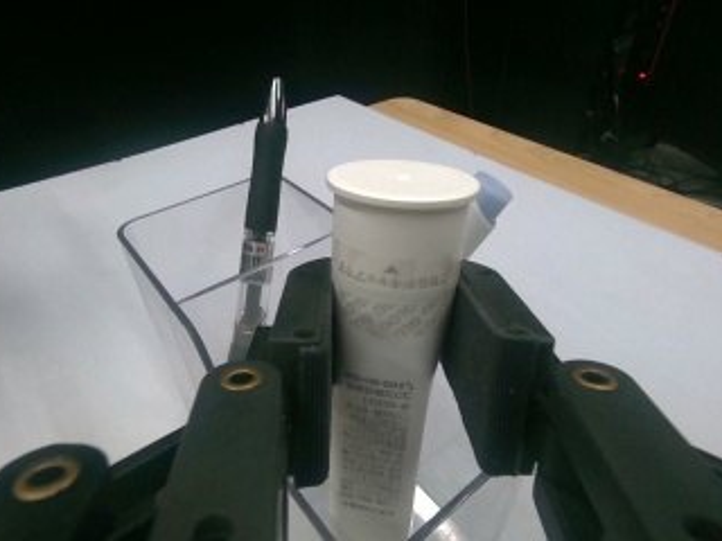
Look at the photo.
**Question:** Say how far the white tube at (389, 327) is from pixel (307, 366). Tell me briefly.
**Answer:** 2.4 centimeters

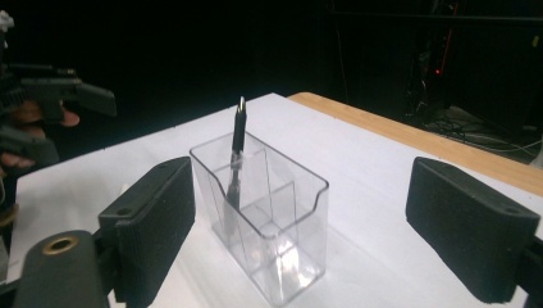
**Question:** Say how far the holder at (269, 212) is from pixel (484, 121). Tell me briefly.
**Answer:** 198.0 centimeters

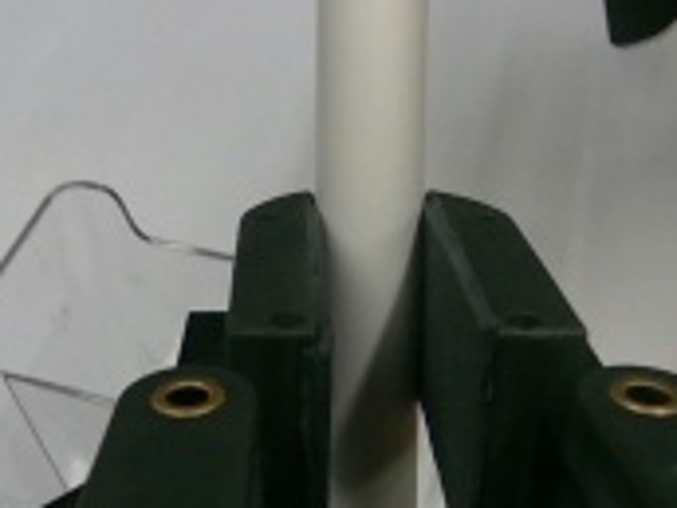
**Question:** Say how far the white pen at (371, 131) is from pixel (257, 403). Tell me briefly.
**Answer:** 3.4 centimeters

